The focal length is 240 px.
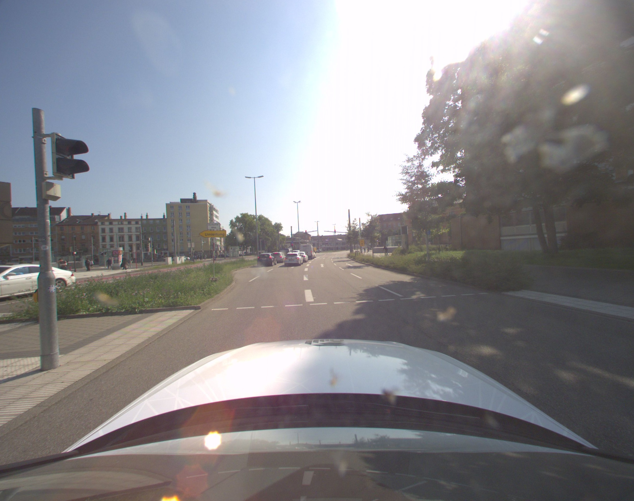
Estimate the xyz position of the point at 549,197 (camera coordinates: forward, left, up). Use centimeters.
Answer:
(1096, -1054, 236)

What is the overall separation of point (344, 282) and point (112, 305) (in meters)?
8.41

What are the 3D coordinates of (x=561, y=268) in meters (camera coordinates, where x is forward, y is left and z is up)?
(11.12, -11.28, -0.88)

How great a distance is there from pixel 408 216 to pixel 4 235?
2966cm

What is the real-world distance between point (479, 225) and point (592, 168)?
69.4 feet

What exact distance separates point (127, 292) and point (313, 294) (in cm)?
593

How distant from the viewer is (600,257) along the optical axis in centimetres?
1286

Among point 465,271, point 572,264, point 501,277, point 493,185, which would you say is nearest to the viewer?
point 501,277

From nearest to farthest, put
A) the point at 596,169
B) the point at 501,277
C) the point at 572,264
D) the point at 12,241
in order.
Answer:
the point at 501,277, the point at 596,169, the point at 572,264, the point at 12,241

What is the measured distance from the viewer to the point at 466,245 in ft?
103

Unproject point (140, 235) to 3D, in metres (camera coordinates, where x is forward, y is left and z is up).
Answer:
(43.92, 33.57, 2.39)

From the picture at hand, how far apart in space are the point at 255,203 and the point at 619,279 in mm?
33074

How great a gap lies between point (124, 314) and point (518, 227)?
33634 millimetres

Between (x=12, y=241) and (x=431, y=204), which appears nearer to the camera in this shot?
(x=431, y=204)

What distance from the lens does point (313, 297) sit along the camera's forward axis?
25.7 ft

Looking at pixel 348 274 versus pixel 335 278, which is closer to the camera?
pixel 335 278

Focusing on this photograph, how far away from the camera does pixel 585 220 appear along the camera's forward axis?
69.0ft

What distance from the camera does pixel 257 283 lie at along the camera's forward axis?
38.1ft

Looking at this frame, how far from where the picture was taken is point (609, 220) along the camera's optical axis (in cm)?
1973

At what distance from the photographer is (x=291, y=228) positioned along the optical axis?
5598 cm

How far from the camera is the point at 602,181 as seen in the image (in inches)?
1125

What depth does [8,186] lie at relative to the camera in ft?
60.6
